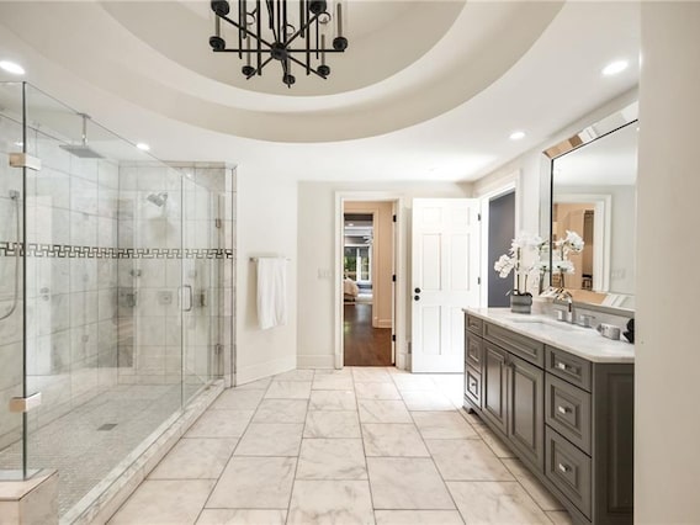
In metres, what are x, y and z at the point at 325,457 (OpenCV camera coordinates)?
(-0.16, 1.26, 2.13)

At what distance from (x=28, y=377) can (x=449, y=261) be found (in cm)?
367

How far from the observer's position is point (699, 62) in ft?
3.60

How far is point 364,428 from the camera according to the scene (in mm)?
2543

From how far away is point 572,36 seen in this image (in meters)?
1.49

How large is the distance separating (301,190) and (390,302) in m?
3.39

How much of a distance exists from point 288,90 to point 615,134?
2.05 m

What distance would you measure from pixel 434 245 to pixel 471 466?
90.6 inches

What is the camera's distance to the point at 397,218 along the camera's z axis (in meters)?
4.09

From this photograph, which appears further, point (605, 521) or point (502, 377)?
point (502, 377)

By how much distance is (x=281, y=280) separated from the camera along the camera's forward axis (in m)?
3.66

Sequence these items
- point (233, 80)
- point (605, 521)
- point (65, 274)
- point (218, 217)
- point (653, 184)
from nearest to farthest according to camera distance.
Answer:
1. point (653, 184)
2. point (605, 521)
3. point (233, 80)
4. point (65, 274)
5. point (218, 217)

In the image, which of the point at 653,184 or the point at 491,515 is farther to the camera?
the point at 491,515

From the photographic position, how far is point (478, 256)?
3.90m

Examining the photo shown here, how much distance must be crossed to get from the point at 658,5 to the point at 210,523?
2740 millimetres

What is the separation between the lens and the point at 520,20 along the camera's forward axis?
164 centimetres

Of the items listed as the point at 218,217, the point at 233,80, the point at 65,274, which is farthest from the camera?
the point at 218,217

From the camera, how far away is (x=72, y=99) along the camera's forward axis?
6.42 feet

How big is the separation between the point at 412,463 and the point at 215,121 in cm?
277

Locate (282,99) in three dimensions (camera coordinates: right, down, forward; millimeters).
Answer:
(-473, -1137, 2273)

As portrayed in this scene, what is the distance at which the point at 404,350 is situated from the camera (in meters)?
4.05

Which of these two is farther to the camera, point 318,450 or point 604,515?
point 318,450

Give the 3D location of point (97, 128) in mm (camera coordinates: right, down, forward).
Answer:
(-1888, -1000, 2375)
